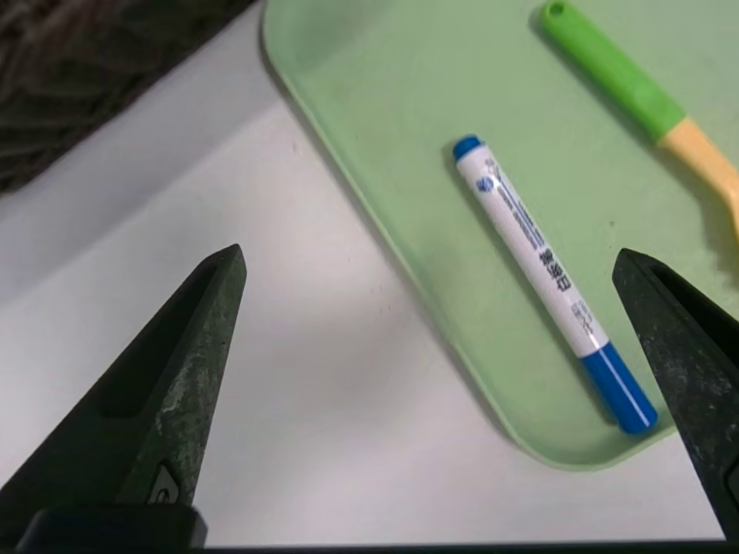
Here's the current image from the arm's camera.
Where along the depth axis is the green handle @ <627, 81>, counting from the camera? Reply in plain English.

The depth is 20.2cm.

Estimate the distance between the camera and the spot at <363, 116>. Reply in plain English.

It's 23.6cm away.

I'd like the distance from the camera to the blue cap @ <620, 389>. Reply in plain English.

About 20.0cm.

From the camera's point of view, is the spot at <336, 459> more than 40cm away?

No

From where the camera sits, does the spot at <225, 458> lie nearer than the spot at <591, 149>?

No

